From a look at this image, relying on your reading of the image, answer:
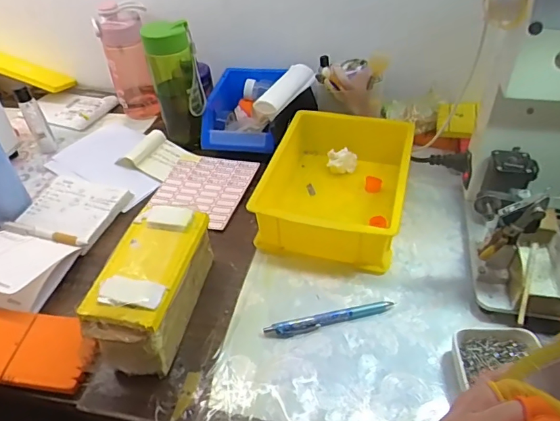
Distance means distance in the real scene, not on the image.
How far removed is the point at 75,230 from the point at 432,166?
49.3 cm

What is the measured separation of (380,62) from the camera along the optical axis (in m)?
0.620

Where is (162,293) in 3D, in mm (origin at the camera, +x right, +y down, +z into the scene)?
(-112, 79, 436)

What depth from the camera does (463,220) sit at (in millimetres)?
587

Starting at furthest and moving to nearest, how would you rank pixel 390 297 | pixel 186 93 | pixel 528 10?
pixel 186 93 → pixel 390 297 → pixel 528 10

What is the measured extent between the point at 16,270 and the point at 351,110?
1.714 feet

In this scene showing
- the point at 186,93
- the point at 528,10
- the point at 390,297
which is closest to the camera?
the point at 528,10

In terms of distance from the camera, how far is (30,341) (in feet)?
1.632

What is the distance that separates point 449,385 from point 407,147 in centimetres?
30.7

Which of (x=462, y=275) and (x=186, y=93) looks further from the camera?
(x=186, y=93)

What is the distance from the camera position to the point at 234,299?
20.88 inches

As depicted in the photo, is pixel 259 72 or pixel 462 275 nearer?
pixel 462 275

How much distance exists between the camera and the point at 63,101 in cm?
89.9

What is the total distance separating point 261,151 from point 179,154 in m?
0.144

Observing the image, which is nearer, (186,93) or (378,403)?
(378,403)

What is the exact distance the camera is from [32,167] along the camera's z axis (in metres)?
0.755

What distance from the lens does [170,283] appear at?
0.446 meters

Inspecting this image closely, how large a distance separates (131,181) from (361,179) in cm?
35.1

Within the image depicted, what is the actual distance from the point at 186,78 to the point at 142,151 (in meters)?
0.136

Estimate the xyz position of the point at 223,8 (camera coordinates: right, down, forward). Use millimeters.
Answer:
(-94, -335, 759)

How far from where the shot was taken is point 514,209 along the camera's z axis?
0.431 meters

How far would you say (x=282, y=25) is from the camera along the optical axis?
0.753m

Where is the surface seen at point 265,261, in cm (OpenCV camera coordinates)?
(-1.9, 6.4, 57.5)
